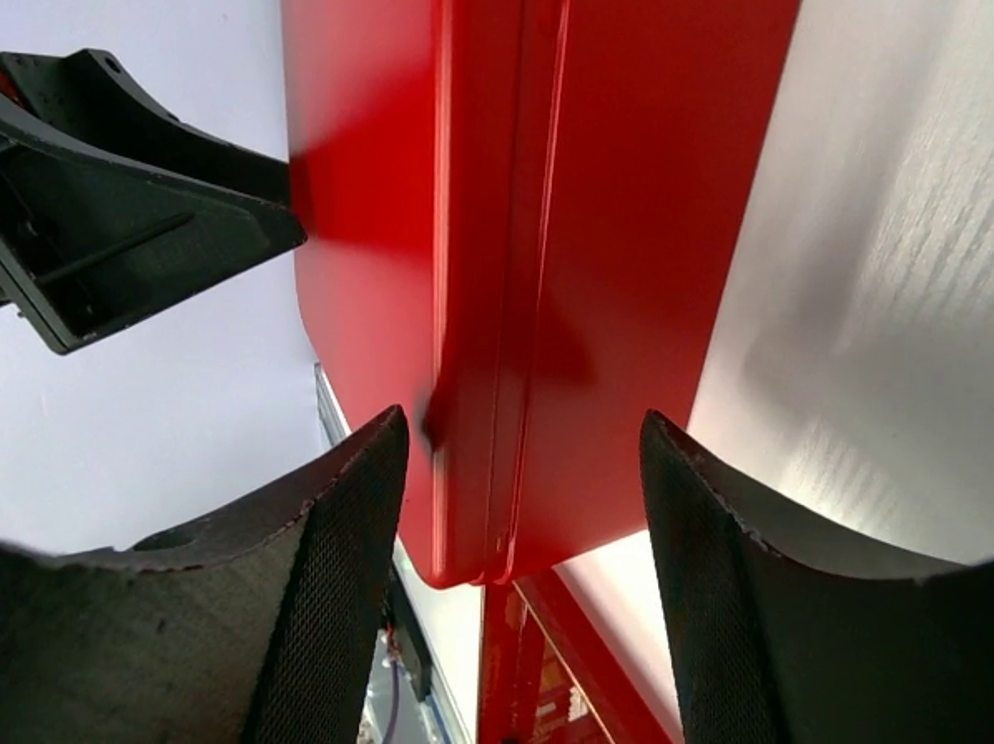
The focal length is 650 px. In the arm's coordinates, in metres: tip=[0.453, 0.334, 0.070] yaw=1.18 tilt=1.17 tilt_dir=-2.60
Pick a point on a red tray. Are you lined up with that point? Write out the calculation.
Red tray: at (526, 125)
Going straight down, the gripper lands at: (522, 423)
Error right in the image ≈ 0.023 m
Error up in the image ≈ 0.063 m
Image right, in the arm's axes = (cos(yaw), sin(yaw)) = (cos(1.18), sin(1.18)) = (0.381, 0.925)
Image up, in the arm's axes = (-sin(yaw), cos(yaw)) = (-0.925, 0.381)
Move = error right · image right + error up · image up = 0.023 · (0.381, 0.925) + 0.063 · (-0.925, 0.381) = (-0.050, 0.045) m
Goal = tip + move = (0.453, 0.334) + (-0.050, 0.045) = (0.403, 0.379) m
Length of the move = √((-0.050)² + 0.045²) = 0.067 m
Lined up (within 0.02 m)? 0.067 ≥ 0.02, so no
